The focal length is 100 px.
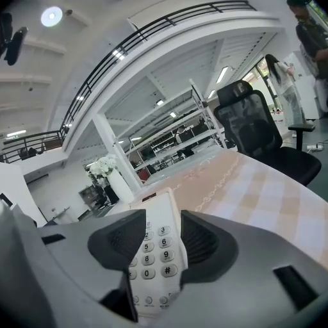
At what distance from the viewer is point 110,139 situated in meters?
1.954

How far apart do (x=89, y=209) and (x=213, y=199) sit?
210.28 inches

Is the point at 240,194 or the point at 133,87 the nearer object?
the point at 240,194

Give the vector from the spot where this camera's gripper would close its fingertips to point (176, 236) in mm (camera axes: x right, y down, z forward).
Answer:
(25, 46, 5)

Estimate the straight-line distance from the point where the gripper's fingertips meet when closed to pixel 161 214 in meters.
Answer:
0.056

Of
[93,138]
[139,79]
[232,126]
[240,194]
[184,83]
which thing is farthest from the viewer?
[93,138]

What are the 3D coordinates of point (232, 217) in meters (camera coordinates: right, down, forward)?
(0.114, 0.089, 0.129)

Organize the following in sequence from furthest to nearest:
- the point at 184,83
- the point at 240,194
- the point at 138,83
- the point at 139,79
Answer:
the point at 184,83 > the point at 138,83 > the point at 139,79 > the point at 240,194

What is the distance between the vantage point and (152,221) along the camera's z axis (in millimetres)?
146

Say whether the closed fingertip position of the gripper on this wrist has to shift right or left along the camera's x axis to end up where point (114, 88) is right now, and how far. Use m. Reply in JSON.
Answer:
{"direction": "left", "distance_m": 0.989}

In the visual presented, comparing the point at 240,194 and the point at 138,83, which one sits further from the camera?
the point at 138,83

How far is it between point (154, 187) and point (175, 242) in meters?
0.372

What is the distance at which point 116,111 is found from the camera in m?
2.674

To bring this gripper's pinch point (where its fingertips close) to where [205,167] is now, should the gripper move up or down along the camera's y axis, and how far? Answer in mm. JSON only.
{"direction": "up", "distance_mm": 37}

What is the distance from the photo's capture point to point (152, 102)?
327.1cm

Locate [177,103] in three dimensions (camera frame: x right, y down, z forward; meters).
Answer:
(0.293, -1.279, 1.838)

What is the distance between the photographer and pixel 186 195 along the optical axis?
272mm

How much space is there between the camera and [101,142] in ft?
13.846

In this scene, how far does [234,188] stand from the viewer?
186mm

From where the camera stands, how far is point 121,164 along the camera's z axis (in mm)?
2025

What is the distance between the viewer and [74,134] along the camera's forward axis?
2.245m

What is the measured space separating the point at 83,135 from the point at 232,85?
3402mm

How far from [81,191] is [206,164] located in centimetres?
533.5

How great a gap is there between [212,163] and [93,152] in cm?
528.1

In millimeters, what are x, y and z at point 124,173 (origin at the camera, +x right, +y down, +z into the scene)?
(-884, 210, 2080)

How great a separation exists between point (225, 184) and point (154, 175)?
2.319 metres

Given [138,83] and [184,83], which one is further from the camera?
[184,83]
